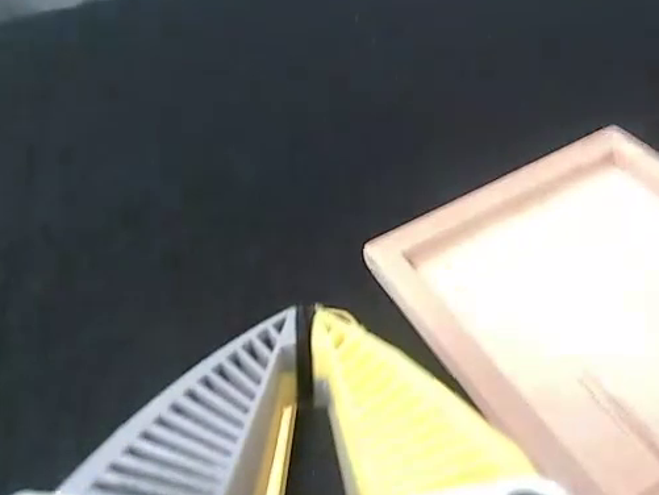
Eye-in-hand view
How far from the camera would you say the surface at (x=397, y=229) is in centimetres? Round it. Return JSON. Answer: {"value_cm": 22}
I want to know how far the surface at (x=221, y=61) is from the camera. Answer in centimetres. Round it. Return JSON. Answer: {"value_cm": 31}
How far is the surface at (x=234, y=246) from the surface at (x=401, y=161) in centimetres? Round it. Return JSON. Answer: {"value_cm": 8}
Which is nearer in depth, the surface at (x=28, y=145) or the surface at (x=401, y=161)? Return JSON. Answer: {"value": "surface at (x=401, y=161)"}
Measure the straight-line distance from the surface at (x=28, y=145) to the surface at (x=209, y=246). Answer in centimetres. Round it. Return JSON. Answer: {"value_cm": 12}
